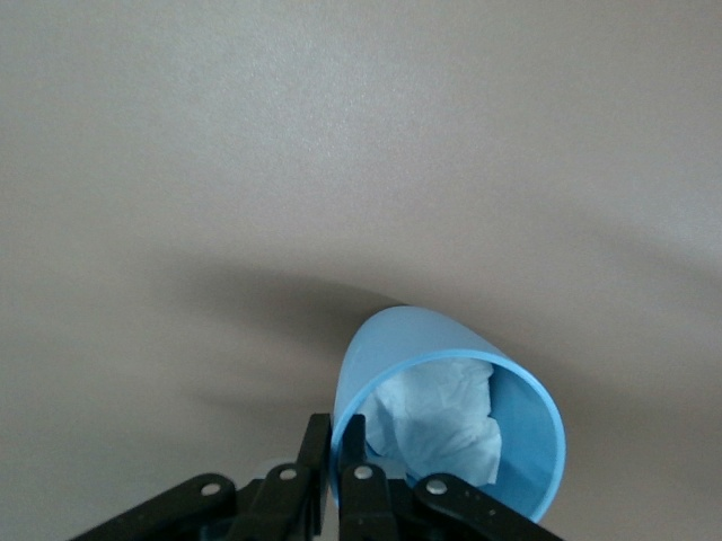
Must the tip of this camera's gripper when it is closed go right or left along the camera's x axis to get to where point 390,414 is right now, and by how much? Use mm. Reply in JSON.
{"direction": "right", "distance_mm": 22}

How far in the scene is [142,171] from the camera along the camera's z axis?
0.22m

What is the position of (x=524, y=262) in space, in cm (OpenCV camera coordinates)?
(8.7, -0.7, 23.8)

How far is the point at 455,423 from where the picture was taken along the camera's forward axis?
0.19m

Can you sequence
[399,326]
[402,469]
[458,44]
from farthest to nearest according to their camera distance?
[458,44]
[399,326]
[402,469]

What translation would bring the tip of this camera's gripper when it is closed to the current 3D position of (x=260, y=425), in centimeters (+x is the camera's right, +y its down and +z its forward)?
(-4.9, 2.3, 8.4)

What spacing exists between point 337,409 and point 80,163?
180 mm

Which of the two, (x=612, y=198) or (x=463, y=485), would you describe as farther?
(x=612, y=198)

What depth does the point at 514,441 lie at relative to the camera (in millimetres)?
175

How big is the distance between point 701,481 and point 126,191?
37.6cm

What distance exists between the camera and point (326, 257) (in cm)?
23.2

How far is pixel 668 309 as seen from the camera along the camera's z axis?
24.8 cm

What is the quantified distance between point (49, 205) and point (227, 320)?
106 mm

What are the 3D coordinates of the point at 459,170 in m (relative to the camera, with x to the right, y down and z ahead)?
(0.050, -0.055, 0.228)

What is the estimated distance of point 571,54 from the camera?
219mm

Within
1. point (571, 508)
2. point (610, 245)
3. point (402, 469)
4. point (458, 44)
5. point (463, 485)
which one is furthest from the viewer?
point (571, 508)

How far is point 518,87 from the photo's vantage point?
0.723ft

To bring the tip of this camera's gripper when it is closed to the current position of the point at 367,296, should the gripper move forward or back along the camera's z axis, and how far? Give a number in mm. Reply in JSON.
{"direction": "forward", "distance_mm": 73}

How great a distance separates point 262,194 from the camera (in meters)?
0.22

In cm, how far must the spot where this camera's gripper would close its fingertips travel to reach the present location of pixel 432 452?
4.6

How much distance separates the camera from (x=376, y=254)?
0.23m

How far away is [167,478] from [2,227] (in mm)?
161

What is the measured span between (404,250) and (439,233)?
21 mm

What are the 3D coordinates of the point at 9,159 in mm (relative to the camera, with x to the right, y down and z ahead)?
(-175, -57, 214)

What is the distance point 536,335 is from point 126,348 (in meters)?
0.23

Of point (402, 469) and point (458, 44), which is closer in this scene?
point (402, 469)

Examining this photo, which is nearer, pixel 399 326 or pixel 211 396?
pixel 399 326
